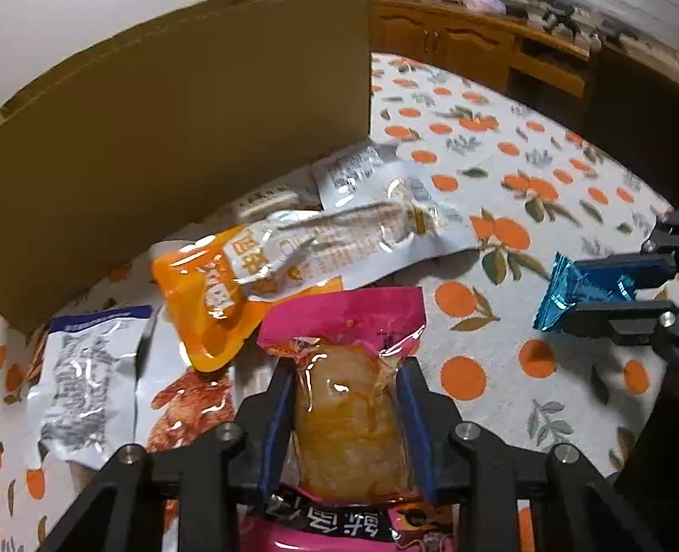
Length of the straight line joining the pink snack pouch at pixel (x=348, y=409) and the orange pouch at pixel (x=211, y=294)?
About 7.4 centimeters.
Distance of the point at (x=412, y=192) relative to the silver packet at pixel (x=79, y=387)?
About 18.8 centimeters.
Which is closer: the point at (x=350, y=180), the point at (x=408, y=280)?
The point at (x=408, y=280).
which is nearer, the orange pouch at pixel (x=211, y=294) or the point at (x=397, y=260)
The orange pouch at pixel (x=211, y=294).
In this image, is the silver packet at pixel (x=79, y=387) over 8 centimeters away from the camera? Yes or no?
Yes.
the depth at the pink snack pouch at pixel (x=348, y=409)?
About 9.4 centimeters.
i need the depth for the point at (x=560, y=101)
About 103.7 centimeters.
